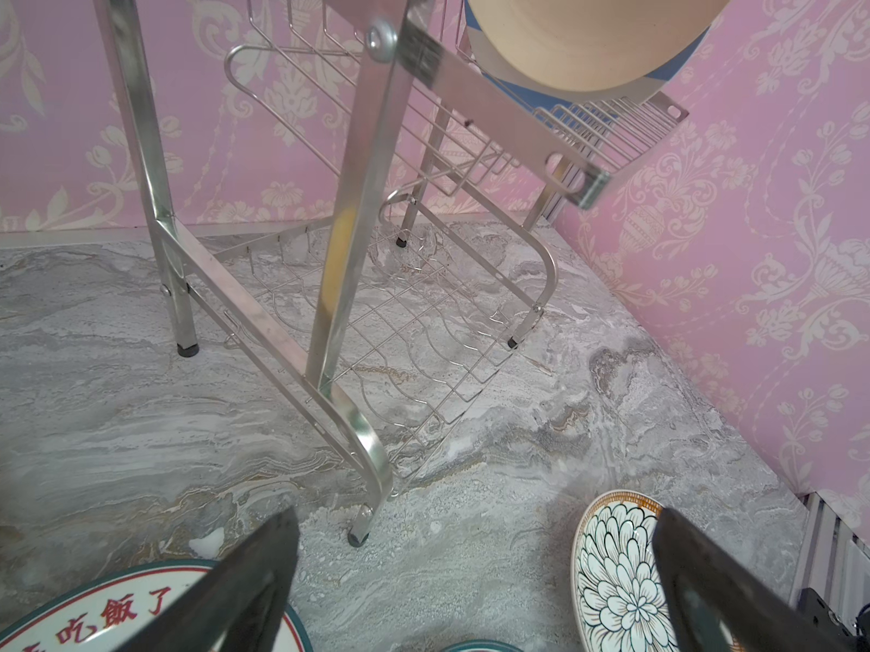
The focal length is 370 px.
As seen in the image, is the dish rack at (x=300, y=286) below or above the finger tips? above
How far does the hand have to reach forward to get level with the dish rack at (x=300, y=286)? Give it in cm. 35.9
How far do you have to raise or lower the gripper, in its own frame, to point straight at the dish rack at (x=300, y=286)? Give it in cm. down by 7.9
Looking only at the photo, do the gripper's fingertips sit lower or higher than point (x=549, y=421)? lower
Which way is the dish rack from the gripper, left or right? left
